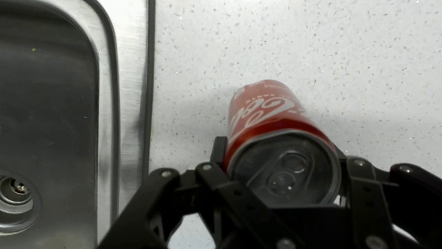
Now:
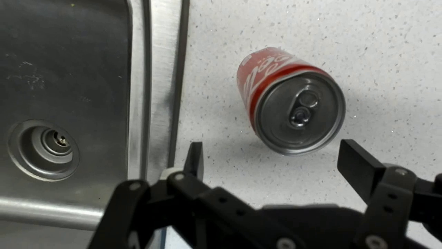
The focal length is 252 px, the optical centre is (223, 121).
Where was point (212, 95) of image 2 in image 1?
[181, 131]
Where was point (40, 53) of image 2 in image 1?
out of view
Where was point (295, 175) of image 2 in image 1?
hidden
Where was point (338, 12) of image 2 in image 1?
[289, 52]
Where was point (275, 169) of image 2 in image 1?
hidden
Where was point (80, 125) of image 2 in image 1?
[42, 169]
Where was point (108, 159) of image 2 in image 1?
[74, 203]
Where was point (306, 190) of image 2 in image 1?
hidden
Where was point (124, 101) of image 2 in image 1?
[90, 141]
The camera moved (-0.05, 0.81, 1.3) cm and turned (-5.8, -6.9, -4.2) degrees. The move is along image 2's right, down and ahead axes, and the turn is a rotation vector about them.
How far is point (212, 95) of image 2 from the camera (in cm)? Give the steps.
Match in image 1: (181, 131)
Lens distortion: small
With the camera's turn undone = (181, 131) rotated by (5.8, 6.9, 4.2) degrees = (212, 104)
Disparity in y = 104 − 95 = 9 px, too small to triangulate
Depth by eye ≈ 25.1 cm
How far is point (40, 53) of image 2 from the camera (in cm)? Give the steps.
Match in image 1: out of view, so can't triangulate
Depth by eye ≈ 35.6 cm
